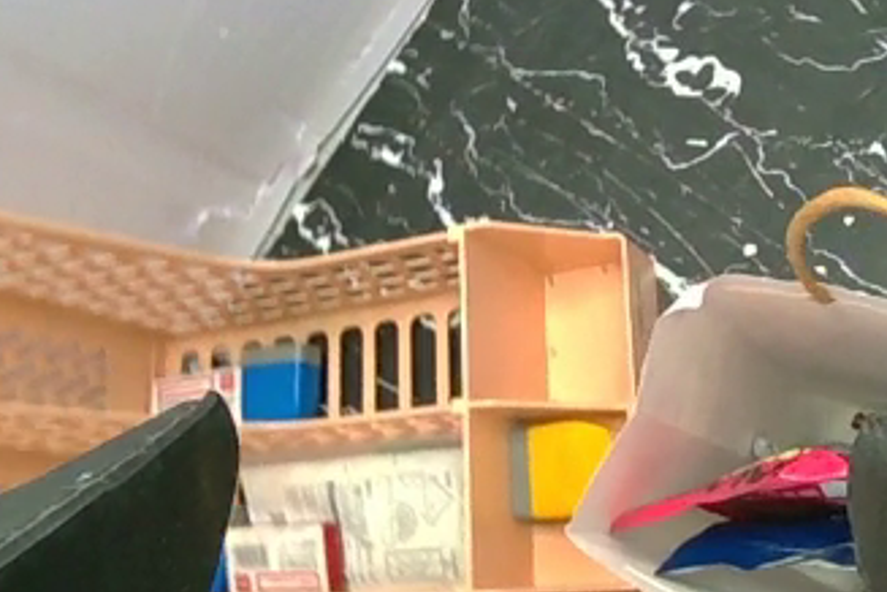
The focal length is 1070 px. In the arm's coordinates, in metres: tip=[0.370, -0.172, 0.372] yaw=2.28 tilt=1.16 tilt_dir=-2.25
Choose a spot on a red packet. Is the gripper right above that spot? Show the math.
Red packet: at (744, 482)
Where the gripper would land: (775, 503)
Offset right in the picture ~ -0.009 m
Offset up in the picture ~ 0.006 m
Picture right, in the arm's axes = (cos(yaw), sin(yaw)) = (cos(2.28), sin(2.28)) = (-0.651, 0.759)
Picture up, in the arm's axes = (-sin(yaw), cos(yaw)) = (-0.759, -0.651)
Move = offset right * picture right + offset up * picture up = -0.009 * (-0.651, 0.759) + 0.006 * (-0.759, -0.651) = (0.001, -0.011) m
Goal = tip + move = (0.370, -0.172) + (0.001, -0.011) = (0.371, -0.183) m
Distance to move = sqrt(0.001**2 + (-0.011)**2) = 0.011 m
Lined up (within 0.02 m)? 0.011 < 0.02, so yes
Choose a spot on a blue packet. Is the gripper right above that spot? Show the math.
Blue packet: at (779, 541)
Where the gripper would land: (775, 503)
Offset right in the picture ~ -0.003 m
Offset up in the picture ~ -0.011 m
Picture right, in the arm's axes = (cos(yaw), sin(yaw)) = (cos(2.28), sin(2.28)) = (-0.651, 0.759)
Picture up, in the arm's axes = (-sin(yaw), cos(yaw)) = (-0.759, -0.651)
Move = offset right * picture right + offset up * picture up = -0.003 * (-0.651, 0.759) + (-0.011) * (-0.759, -0.651) = (0.010, 0.005) m
Goal = tip + move = (0.370, -0.172) + (0.010, 0.005) = (0.380, -0.167) m
Distance to move = sqrt(0.010**2 + 0.005**2) = 0.011 m
Lined up (within 0.02 m)? 0.011 < 0.02, so yes
